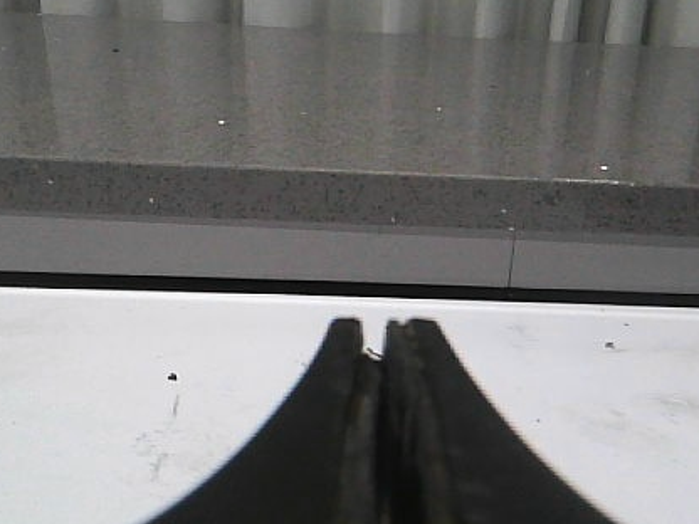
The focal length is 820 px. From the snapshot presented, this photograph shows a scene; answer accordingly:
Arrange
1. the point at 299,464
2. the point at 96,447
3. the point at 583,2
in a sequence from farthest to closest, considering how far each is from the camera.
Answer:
the point at 583,2, the point at 96,447, the point at 299,464

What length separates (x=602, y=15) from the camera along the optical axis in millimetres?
1150

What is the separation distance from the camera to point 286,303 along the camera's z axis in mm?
591

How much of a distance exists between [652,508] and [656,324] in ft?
0.66

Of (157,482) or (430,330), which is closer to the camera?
(430,330)

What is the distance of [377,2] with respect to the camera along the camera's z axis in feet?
3.69

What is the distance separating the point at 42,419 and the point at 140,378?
0.06 meters

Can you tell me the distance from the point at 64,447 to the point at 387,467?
1.220ft

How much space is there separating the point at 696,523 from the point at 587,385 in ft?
0.39

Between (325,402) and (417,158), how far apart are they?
51.3 cm

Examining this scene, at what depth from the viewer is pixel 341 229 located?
23.11 inches

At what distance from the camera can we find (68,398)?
0.48 m

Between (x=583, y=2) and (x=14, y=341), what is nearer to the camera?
(x=14, y=341)

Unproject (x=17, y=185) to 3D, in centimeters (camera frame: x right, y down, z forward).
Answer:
(-22.5, -5.3, 57.5)

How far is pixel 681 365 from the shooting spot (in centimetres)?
53.0

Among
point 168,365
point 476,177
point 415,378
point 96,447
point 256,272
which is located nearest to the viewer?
point 415,378

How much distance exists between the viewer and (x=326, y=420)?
9.1 centimetres

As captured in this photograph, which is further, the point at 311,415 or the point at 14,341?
the point at 14,341

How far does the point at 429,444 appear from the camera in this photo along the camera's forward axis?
0.286 feet

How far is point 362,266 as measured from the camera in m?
0.60

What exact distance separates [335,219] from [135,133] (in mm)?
174

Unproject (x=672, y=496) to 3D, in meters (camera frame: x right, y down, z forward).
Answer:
(0.160, 0.115, 0.414)

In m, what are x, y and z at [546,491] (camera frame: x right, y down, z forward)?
(0.018, 0.021, 0.077)
